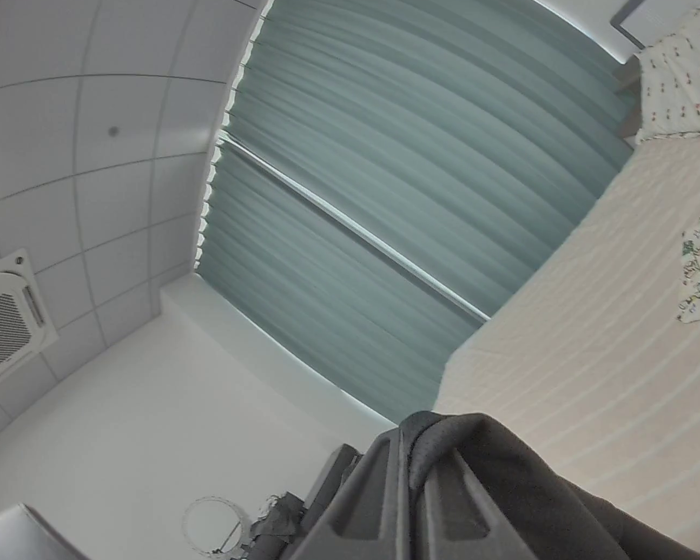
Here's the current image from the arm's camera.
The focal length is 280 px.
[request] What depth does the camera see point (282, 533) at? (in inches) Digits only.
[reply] 62.3
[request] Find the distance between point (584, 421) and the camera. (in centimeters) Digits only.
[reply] 45.2
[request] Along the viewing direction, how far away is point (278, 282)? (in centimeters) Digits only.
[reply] 254.8
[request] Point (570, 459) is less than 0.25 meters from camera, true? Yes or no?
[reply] no
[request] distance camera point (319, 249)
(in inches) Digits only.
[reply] 86.6
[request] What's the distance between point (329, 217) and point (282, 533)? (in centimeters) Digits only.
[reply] 232.0
